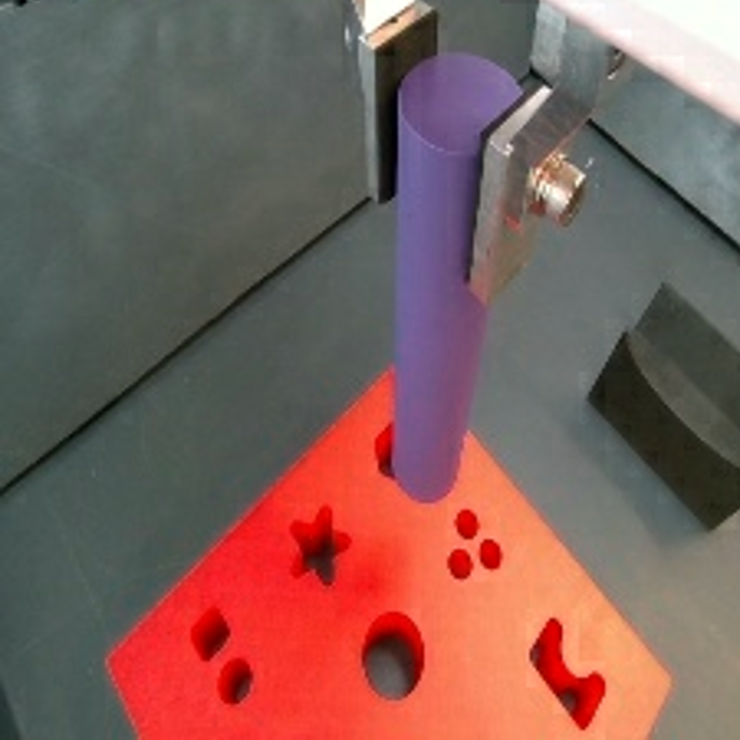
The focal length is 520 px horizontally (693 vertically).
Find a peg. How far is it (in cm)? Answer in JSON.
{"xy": [439, 281], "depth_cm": 15.6}
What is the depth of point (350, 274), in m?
0.466
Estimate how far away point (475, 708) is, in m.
0.282
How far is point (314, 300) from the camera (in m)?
0.450
